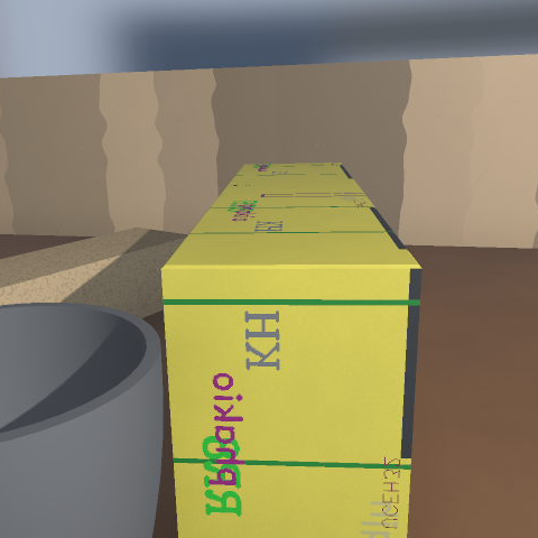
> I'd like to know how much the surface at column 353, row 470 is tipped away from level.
90°
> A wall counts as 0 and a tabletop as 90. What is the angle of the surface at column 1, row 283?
88°
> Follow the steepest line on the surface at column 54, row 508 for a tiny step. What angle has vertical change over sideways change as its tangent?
86°
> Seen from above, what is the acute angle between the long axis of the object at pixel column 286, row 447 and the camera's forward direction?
2°
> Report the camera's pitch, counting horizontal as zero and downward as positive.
16°
